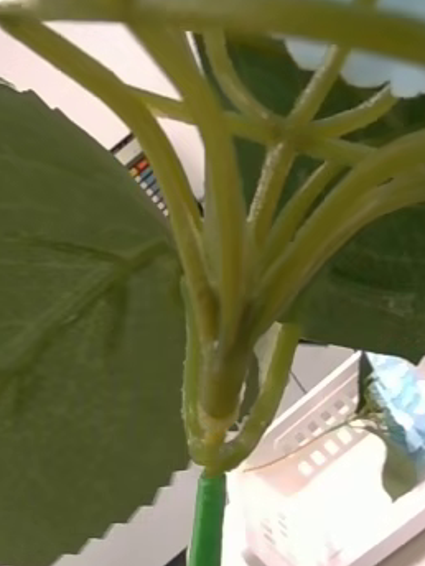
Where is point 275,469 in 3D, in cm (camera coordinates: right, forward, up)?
(9.4, 94.4, -27.7)

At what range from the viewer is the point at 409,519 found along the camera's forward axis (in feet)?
2.26

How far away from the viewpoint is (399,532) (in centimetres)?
69.3

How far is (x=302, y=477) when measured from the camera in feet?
3.11

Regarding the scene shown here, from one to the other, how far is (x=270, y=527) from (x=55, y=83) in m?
1.88

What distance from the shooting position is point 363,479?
0.86 metres

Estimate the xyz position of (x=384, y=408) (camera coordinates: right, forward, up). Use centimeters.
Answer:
(21.6, 81.2, -15.9)

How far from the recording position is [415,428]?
2.534 ft

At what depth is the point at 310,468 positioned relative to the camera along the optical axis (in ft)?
3.11

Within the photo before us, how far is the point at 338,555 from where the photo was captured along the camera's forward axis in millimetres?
769

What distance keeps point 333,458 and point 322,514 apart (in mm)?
104

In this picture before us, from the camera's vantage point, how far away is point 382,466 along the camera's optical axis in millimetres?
853

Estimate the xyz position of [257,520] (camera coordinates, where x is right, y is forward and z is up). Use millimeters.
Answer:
(58, 810, -305)

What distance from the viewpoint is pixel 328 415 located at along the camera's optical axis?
94.4 centimetres
